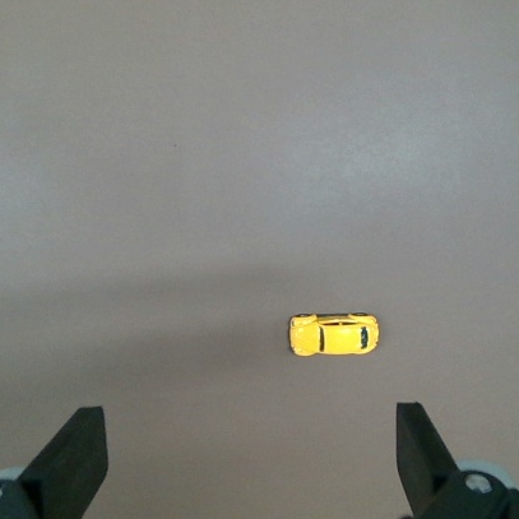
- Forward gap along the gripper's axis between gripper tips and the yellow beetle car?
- 39.9 centimeters
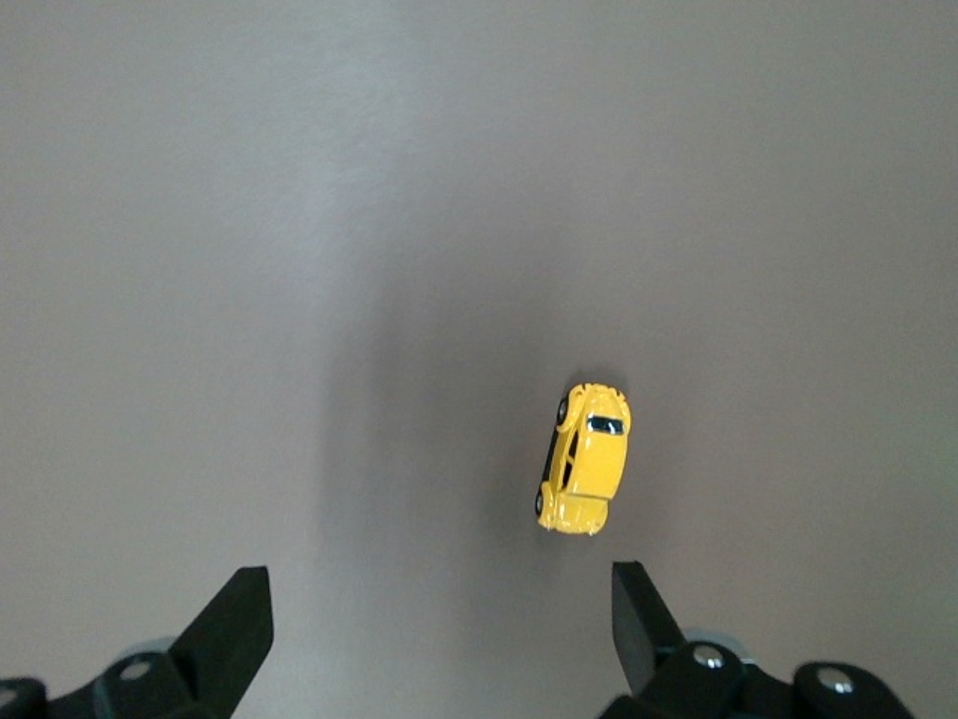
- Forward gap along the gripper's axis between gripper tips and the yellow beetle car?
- 21.2 centimeters
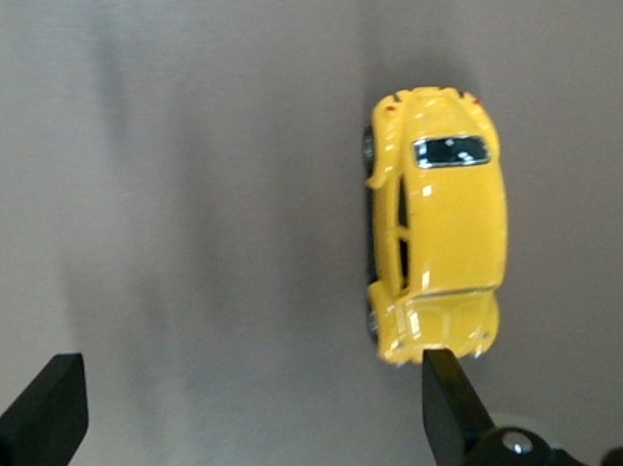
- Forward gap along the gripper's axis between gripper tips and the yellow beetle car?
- 3.1 centimeters
